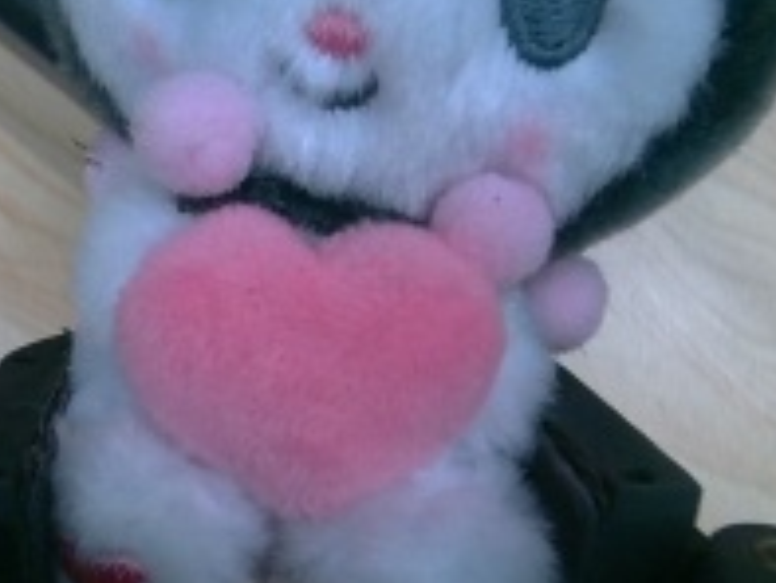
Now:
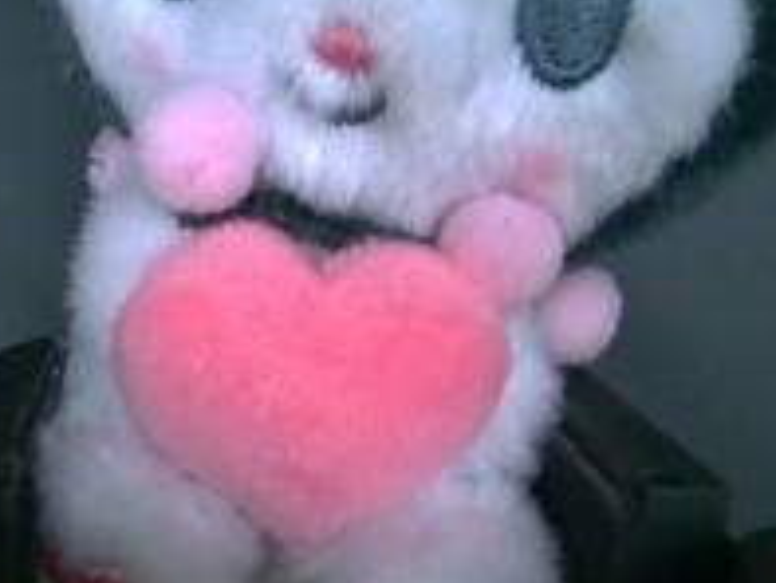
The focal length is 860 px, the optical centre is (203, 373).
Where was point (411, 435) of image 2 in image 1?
moved
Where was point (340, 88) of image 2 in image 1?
moved
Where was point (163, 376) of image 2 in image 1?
moved
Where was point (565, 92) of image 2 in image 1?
moved
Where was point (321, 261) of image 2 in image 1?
moved
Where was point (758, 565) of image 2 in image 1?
on the gripper
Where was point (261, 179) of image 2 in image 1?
moved
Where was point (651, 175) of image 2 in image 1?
on the gripper
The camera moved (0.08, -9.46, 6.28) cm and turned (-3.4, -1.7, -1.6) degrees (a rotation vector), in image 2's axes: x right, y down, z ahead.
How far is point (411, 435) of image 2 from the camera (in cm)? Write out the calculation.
In image 1: it moved, so can't triangulate
Depth by eye ≈ 6.3 cm
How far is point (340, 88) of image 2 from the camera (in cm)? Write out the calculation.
In image 1: it moved, so can't triangulate
Depth by eye ≈ 5.8 cm
